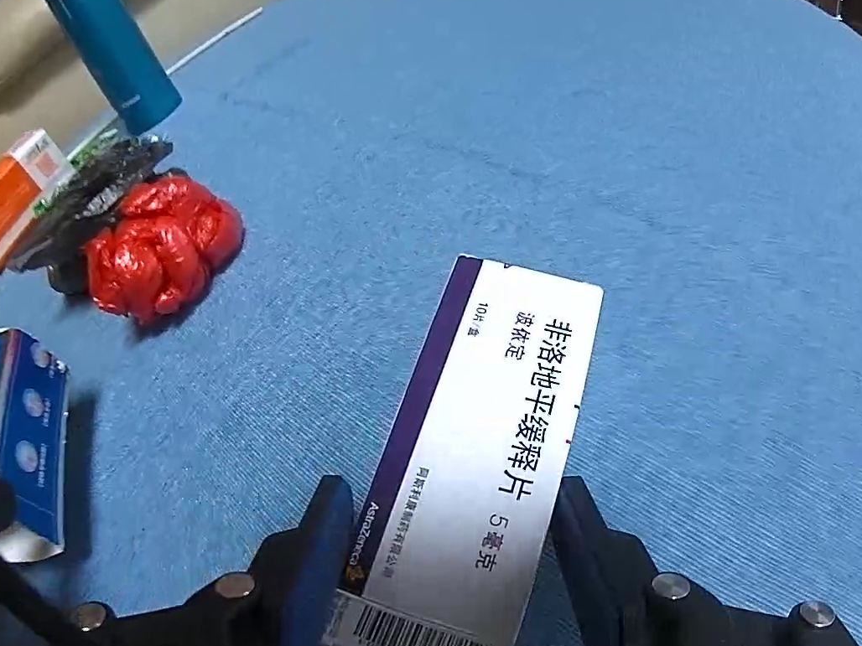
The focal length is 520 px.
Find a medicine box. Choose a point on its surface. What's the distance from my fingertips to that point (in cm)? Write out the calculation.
Where the fingertips would meet: pixel (449, 493), depth ≈ 12.9 cm
Medicine box: pixel (480, 473), depth ≈ 10.7 cm
Forward = object depth - fingertip depth = 10.7 - 12.9 = -2.2 cm
Right of the fingertips ≈ 0.6 cm
Down from the fingertips ≈ -1.1 cm
Distance = √(forward² + right² + down²) = √((-2.2)² + 0.6² + (-1.1)²) = 2.5 cm
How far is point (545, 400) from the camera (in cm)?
11.5
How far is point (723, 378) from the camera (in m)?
0.14
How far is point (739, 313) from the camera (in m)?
0.15
